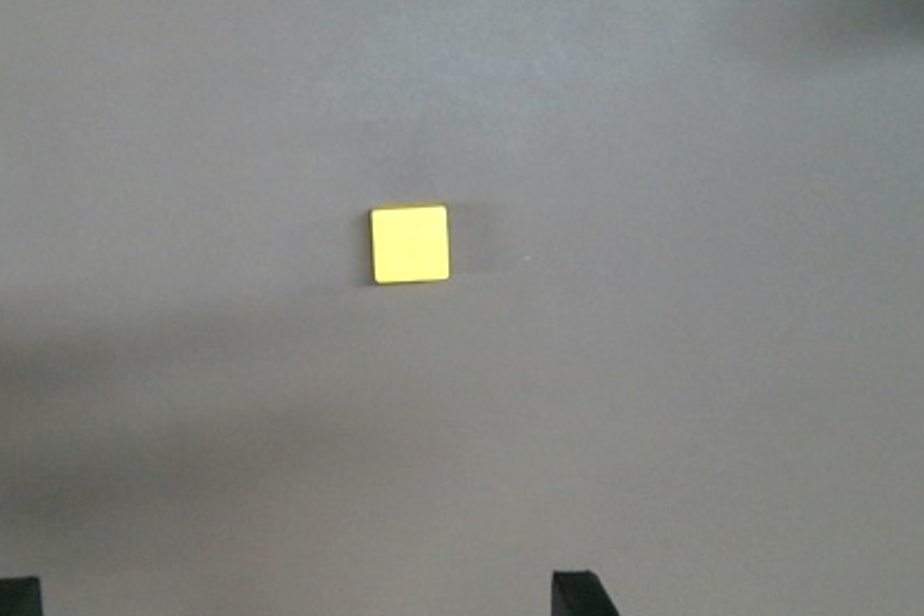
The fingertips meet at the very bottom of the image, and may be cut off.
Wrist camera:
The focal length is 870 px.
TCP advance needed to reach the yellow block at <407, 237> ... 443 mm
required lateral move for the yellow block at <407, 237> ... right
